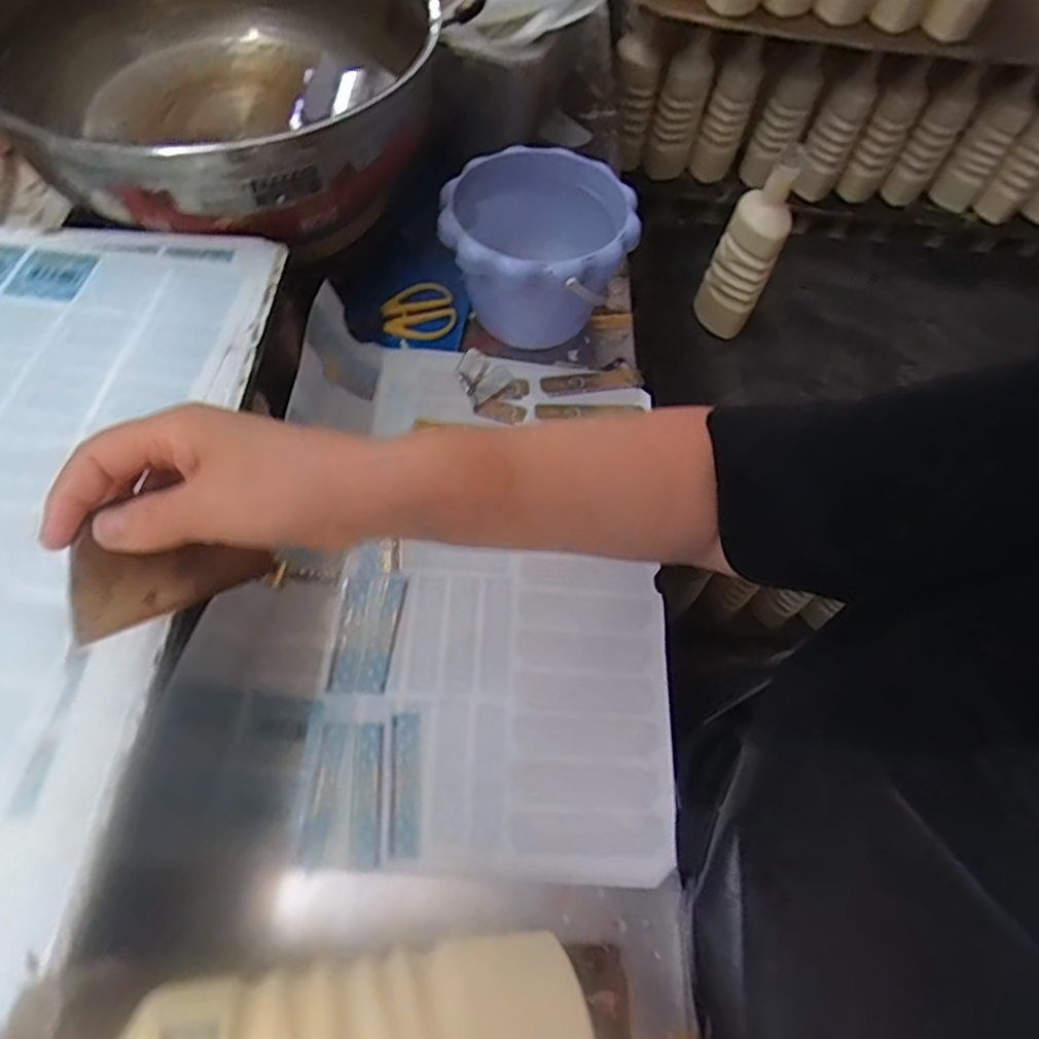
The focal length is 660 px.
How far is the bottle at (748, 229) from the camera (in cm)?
89.2
